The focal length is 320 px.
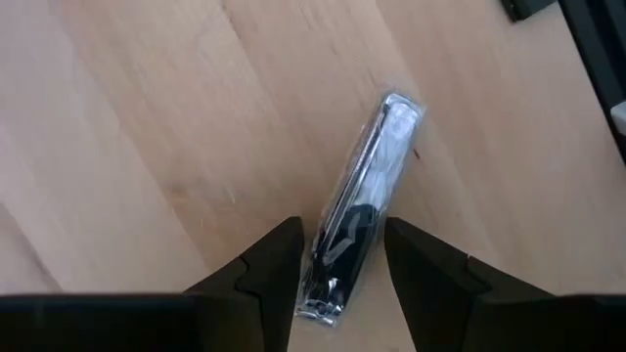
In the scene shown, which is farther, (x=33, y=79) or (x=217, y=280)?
(x=33, y=79)

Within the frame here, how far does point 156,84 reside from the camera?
9.5 centimetres

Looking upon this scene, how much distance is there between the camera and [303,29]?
0.10 metres

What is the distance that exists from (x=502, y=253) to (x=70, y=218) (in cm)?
14.2

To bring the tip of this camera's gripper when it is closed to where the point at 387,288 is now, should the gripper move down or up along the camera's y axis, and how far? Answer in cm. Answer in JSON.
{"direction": "down", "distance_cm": 1.8}

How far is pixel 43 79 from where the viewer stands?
9.3 cm

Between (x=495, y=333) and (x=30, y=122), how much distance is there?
0.13 metres

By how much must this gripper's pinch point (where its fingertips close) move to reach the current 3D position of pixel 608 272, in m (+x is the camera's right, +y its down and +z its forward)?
(0.095, 0.014, 0.003)

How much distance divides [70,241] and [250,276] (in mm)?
71

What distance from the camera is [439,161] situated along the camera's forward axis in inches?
4.07

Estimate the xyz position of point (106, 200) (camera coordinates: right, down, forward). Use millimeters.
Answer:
(-65, 7, 98)

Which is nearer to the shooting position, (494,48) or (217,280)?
(217,280)

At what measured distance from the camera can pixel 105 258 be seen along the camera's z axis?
100mm

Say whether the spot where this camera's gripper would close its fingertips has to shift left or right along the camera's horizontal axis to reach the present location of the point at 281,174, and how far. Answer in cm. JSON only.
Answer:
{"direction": "left", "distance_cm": 2.1}

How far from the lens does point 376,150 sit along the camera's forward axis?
97 mm

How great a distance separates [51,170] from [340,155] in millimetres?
89

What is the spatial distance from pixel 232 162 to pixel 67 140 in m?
0.05

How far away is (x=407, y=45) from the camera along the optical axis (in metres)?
0.10

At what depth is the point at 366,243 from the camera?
9.8 centimetres

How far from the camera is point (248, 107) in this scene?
0.320 feet

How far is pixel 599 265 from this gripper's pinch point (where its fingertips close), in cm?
9.2

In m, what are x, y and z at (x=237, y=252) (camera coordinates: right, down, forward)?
(-0.025, 0.024, 0.102)

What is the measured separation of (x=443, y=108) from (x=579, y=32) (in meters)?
0.05

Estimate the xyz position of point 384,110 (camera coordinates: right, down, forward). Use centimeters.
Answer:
(2.2, -2.1, 9.9)
